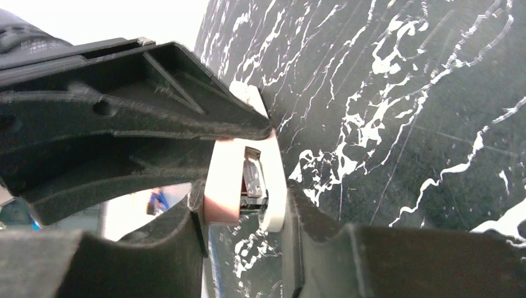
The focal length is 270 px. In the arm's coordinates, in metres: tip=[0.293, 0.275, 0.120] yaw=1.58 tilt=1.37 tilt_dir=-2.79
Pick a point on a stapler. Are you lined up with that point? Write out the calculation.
Stapler: pixel (223, 180)
Spot straight below the gripper: (371, 195)
Offset right in the picture ≈ 0.017 m, ignoring height (the point only appears left of the landing spot because of the viewpoint)
Offset up in the picture ≈ -0.003 m
Picture right, in the arm's axes = (cos(yaw), sin(yaw)) = (cos(1.58), sin(1.58)) = (-0.009, 1.000)
Picture up, in the arm's axes = (-sin(yaw), cos(yaw)) = (-1.000, -0.009)
Move = offset right × picture right + offset up × picture up = 0.017 × (-0.009, 1.000) + (-0.003) × (-1.000, -0.009) = (0.003, 0.017) m
Goal = tip + move = (0.293, 0.275) + (0.003, 0.017) = (0.296, 0.292) m
Length of the move = √(0.003² + 0.017²) = 0.017 m
Lined up (within 0.02 m)? 0.017 < 0.02, so yes
